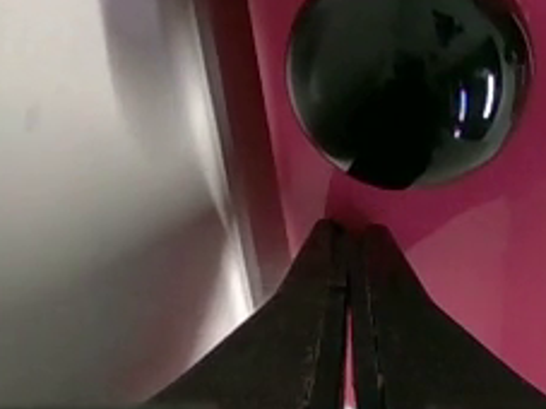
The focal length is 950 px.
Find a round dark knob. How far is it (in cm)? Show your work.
Position in the image: (410, 56)
Opposite edges: (289, 67), (527, 67)
Size in pixels = 527 - 289 = 238 px
Physical size: about 3.0 cm
Depth = focal length * physical size / size in pixels = 950 * 3.0 / 238 = 12.0 cm
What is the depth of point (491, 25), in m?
0.12
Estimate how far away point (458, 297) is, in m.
0.15
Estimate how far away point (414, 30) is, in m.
0.11
